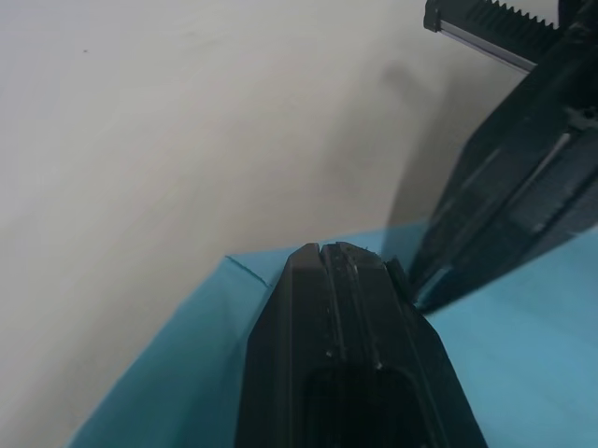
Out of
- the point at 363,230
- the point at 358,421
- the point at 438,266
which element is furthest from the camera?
the point at 363,230

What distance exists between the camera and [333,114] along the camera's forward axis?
13.1cm

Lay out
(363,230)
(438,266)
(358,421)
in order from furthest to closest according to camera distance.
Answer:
(363,230)
(438,266)
(358,421)

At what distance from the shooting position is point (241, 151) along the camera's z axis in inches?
4.79

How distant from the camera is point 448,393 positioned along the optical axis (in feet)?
0.182

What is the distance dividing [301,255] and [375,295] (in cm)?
2.0

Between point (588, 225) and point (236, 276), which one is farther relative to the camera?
point (236, 276)

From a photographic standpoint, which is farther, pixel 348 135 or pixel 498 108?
pixel 348 135

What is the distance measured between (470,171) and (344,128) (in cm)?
6.0

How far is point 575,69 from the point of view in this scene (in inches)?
2.93

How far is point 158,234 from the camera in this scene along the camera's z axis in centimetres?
10.4

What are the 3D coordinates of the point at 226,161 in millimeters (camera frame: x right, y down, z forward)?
(-24, -20, 119)

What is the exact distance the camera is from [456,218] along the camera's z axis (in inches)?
2.93

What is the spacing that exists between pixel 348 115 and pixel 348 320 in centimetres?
8.8

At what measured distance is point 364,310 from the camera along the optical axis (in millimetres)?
64

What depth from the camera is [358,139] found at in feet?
0.410

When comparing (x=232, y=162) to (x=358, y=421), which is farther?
(x=232, y=162)

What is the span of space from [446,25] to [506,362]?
97 millimetres

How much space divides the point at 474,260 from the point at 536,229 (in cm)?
1.2

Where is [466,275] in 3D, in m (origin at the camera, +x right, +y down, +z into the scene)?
(0.033, 0.010, 0.072)

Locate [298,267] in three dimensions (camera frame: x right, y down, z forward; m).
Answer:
(0.000, 0.009, 0.073)

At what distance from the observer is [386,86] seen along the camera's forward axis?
0.454ft

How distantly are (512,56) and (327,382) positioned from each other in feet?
0.344
